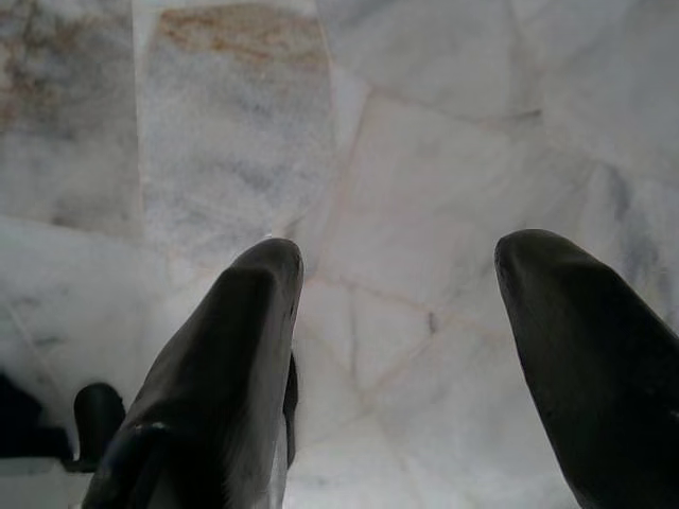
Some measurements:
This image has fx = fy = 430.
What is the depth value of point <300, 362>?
66.4 cm
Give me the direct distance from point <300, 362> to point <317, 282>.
12.4 cm
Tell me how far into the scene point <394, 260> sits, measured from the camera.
67.7 cm
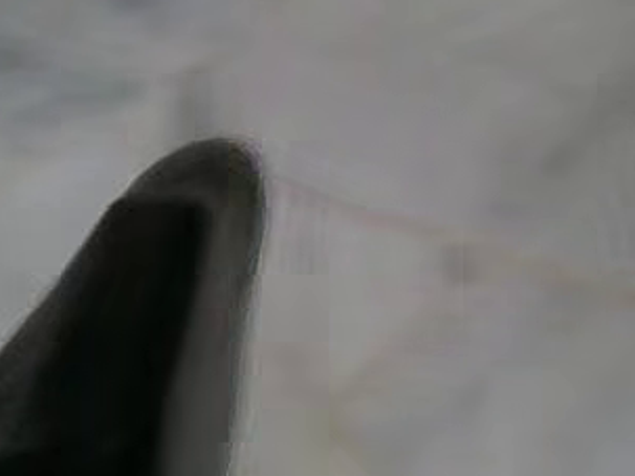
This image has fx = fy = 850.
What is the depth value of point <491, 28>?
81.9 cm
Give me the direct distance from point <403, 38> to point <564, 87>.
16.4 cm
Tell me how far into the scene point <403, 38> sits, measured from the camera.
81.6 cm
